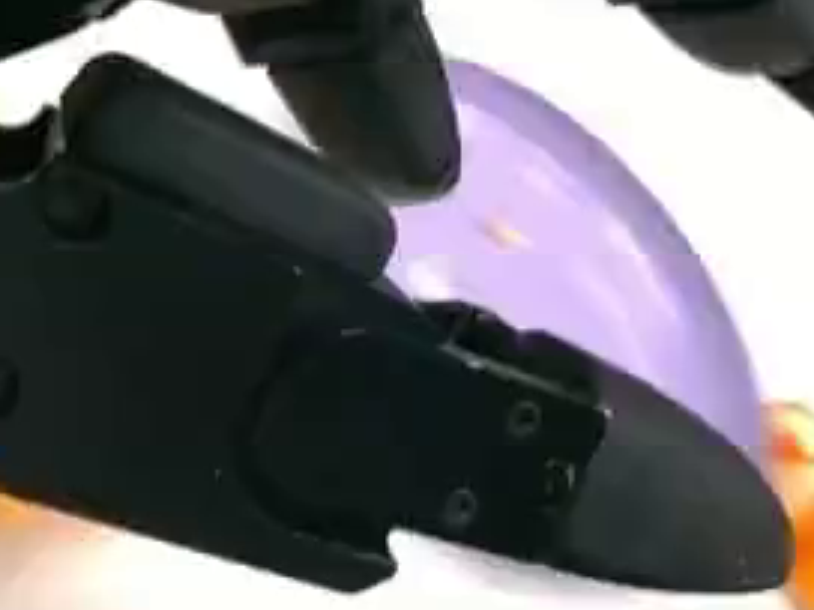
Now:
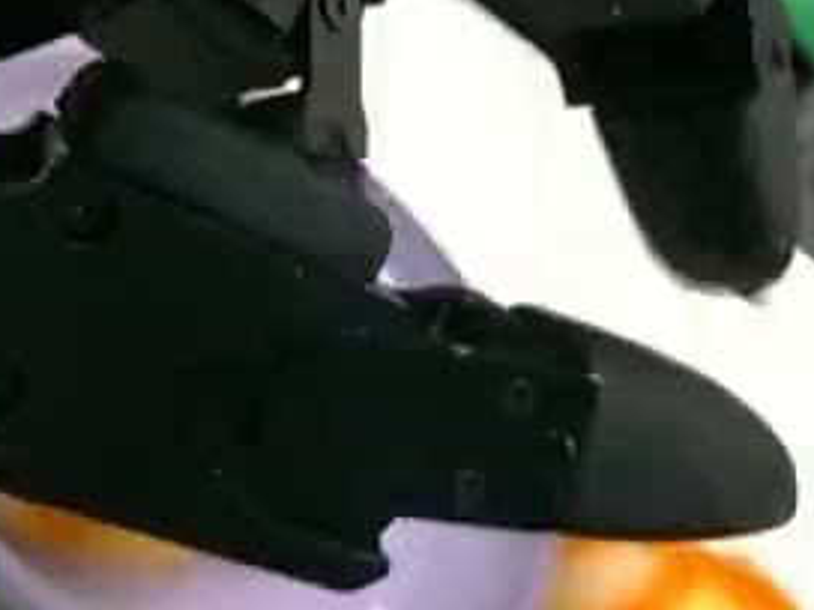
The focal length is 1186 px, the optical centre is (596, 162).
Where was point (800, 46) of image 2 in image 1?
out of view
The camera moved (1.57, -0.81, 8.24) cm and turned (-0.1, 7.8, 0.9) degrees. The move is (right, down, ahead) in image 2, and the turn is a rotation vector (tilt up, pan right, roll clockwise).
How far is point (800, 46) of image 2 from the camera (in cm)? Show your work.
Same point in image 1: out of view, so can't triangulate
Estimated depth ≈ 100.2 cm
